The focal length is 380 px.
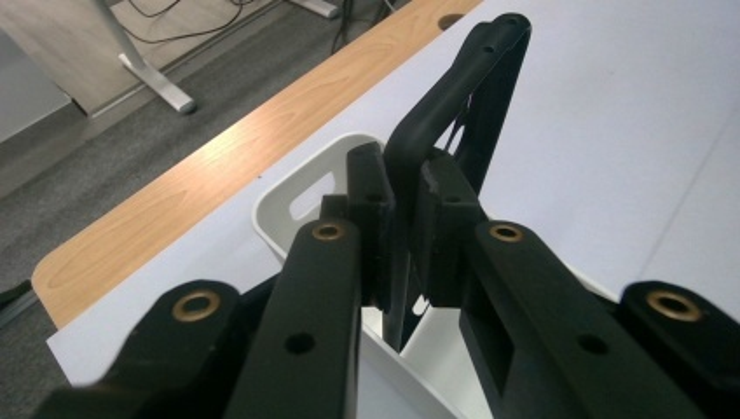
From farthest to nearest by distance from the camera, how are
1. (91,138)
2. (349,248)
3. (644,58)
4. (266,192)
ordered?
(91,138) > (644,58) > (266,192) > (349,248)

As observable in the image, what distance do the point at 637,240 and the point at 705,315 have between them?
0.281m

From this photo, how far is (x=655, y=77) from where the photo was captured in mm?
398

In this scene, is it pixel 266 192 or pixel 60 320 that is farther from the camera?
pixel 60 320

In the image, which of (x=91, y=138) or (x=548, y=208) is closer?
(x=548, y=208)

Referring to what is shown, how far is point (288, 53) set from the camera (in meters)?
1.577

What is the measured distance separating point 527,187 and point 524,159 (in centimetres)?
3.2

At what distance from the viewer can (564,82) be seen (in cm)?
40.2

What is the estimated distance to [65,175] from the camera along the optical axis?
1.265 m

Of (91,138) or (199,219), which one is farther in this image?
(91,138)

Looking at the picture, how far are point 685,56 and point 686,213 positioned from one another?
222mm

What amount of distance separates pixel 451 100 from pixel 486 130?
4.6cm

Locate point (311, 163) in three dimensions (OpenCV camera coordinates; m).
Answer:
(-0.036, -0.029, 0.239)

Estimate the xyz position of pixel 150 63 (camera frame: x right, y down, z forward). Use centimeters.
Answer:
(-91.5, -61.2, 158.0)

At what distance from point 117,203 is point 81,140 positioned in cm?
36.3

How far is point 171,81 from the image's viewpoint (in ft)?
4.968

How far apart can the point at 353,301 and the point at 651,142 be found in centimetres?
39.9

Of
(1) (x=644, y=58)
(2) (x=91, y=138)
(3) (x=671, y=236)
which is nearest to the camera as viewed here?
(3) (x=671, y=236)

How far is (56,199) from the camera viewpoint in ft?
3.978

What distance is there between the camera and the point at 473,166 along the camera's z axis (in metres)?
0.160

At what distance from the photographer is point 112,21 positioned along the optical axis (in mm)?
1356

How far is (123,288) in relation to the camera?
29.8 cm

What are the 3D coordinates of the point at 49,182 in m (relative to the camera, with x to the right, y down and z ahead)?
(-1.066, -0.089, 1.254)
